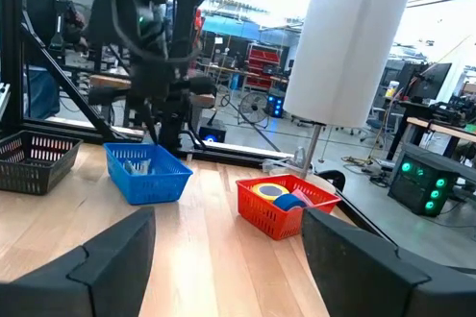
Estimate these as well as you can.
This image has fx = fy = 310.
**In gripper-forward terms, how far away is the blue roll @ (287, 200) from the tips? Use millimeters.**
I'd say 322 millimeters.

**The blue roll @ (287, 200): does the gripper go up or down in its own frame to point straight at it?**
You'd move down.

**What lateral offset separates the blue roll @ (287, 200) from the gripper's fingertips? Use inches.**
Looks like 4.5 inches to the right.

